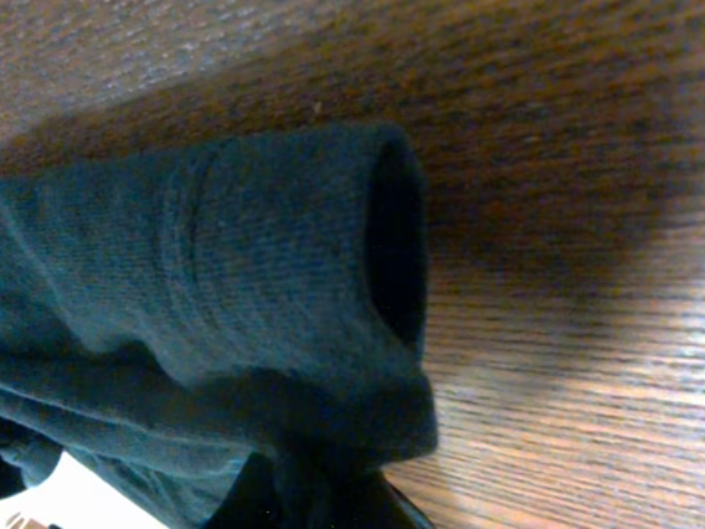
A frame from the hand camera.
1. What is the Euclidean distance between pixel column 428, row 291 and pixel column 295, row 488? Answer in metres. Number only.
0.032
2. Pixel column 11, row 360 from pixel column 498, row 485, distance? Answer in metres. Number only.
0.111
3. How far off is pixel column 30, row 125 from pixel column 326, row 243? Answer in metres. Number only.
0.062
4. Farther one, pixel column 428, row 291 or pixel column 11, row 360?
pixel column 11, row 360
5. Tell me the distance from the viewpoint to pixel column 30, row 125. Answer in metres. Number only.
0.077
